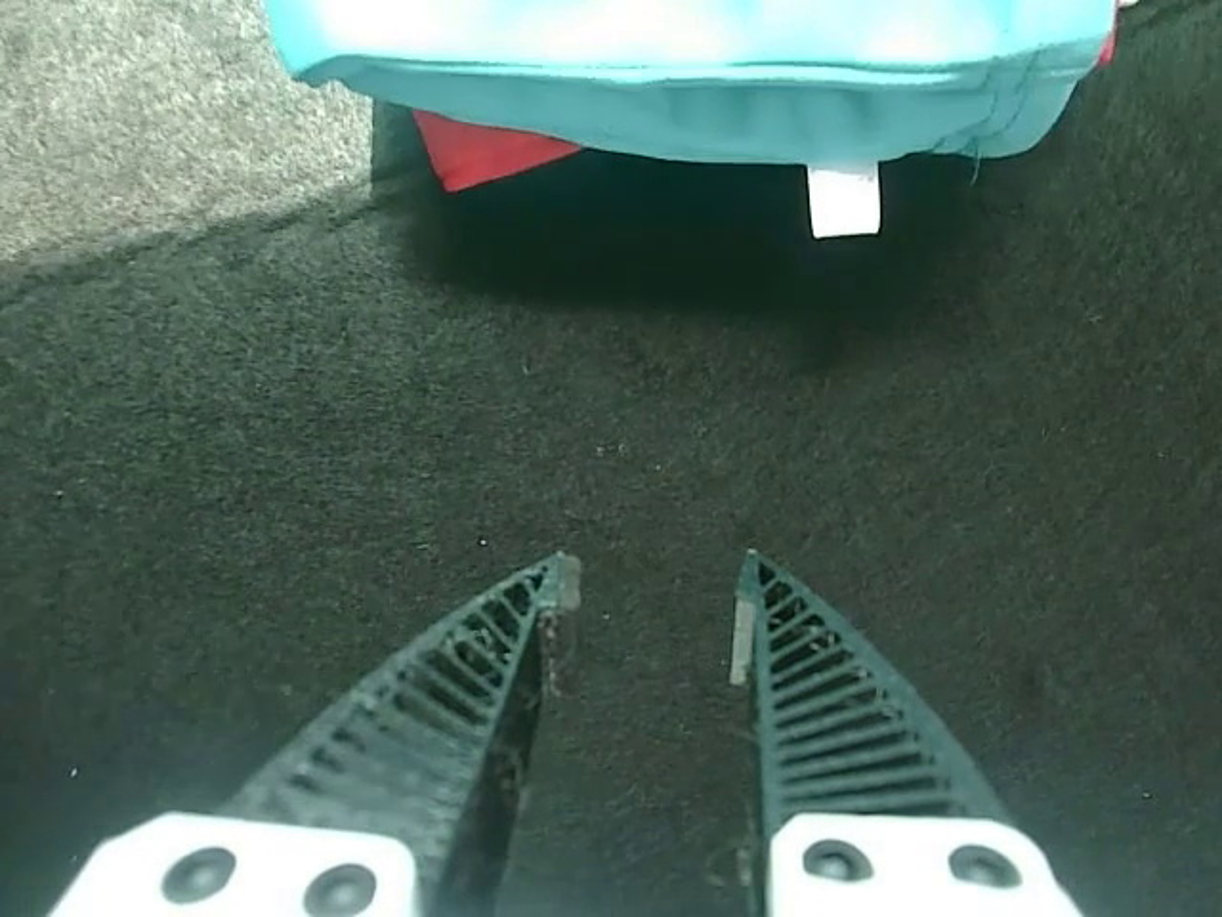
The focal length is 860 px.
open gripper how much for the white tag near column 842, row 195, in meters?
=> About 0.015 meters across.
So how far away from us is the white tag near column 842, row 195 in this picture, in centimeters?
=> 18.1 centimeters.
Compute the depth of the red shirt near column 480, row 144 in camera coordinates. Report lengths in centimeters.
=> Somewhere near 17.8 centimeters.
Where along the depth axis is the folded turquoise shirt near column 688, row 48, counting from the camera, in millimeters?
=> 157 millimeters or so.
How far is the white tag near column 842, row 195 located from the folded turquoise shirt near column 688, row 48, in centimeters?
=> Roughly 4.6 centimeters in a straight line.
